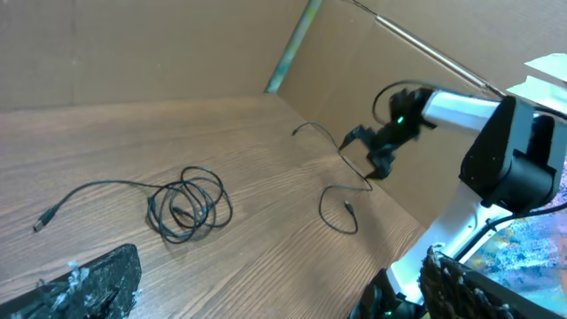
How much greater is the camera distance to point (361,213) than to point (462,107) in centimeters? 38.2cm.
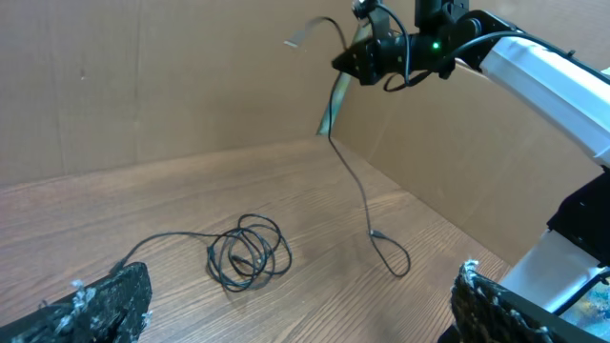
How much greater is the camera distance to point (301,61) than to point (213,77) in centimeters? 17.1cm.
